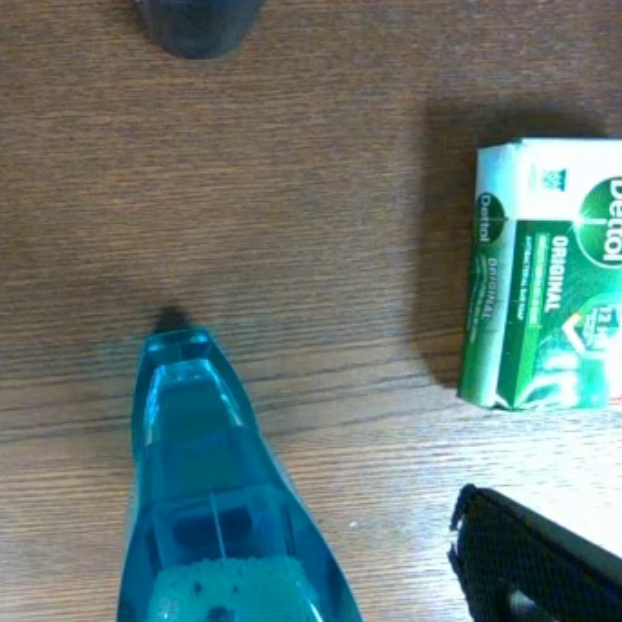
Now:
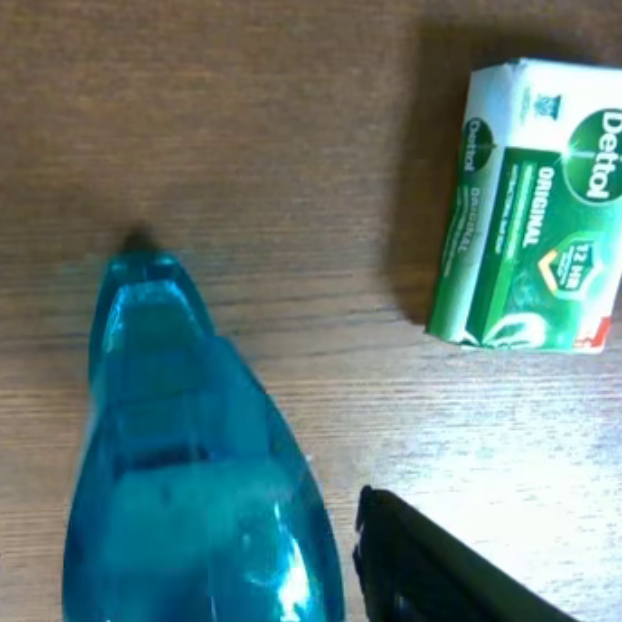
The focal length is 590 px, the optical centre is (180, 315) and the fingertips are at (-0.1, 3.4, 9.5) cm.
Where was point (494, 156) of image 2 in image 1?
[507, 228]
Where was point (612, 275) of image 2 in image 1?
out of view
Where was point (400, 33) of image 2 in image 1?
[406, 118]
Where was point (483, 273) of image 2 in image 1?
[508, 339]
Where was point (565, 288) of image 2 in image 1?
[592, 349]
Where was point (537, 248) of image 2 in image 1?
[560, 312]
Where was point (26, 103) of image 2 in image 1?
[64, 209]
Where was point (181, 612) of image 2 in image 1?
out of view
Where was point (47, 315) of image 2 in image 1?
[92, 399]
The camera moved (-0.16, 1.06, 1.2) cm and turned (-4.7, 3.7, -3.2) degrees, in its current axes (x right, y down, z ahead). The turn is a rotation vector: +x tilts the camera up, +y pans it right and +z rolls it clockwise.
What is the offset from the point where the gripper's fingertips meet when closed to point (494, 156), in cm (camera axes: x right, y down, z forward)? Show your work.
In image 1: (507, 228)
Lens distortion: small
With the camera's turn undone = (507, 228) rotated by (4.7, -3.7, 3.2) degrees = (469, 199)
Disparity in y = 199 − 156 = 43 px
Pixels from centre = 199 − 315 = -116 px
Depth = (focal length × move down − pixels from centre × move ahead) ÷ disparity = (590 × 1.06 − (-116) × 1.2) ÷ 43 = (625.4 − (-139.2)) ÷ 43 = 764.6 ÷ 43 = 17.8 cm
Right of the camera ≈ 9.6 cm
Down from the camera ≈ -4.9 cm
From the fingertips = (right, down, depth) − fingertips = (9.6, -4.9, 17.8) − (-0.1, 3.4, 9.5) = (9.7, -8.3, 8.3) cm
Between the fingers? no
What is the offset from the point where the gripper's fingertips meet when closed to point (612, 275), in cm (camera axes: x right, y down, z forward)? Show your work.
In image 1: out of view, so can't triangulate
Depth ≈ 18.4 cm
Right of the camera ≈ 13.7 cm
Down from the camera ≈ -1.3 cm
From the fingertips = (right, down, depth) − fingertips = (13.7, -1.3, 18.4) − (-0.1, 3.4, 9.5) = (13.8, -4.7, 8.9) cm
Between the fingers? no
